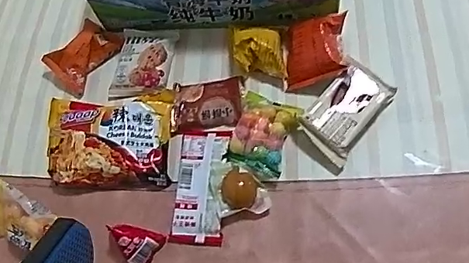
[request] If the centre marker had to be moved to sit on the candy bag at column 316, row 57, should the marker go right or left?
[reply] right
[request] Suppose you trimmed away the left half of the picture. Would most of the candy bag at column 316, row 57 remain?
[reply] yes
